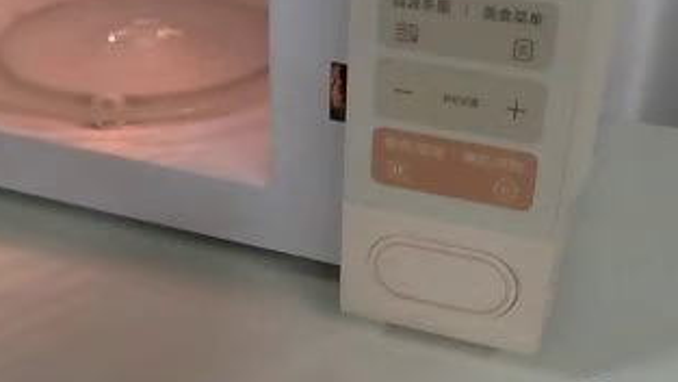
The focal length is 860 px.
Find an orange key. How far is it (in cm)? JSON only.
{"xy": [455, 172], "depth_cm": 30.2}
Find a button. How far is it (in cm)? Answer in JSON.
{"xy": [442, 272], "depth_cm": 32.2}
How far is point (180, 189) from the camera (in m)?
0.379
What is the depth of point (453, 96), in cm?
29.0
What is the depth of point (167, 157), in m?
0.384
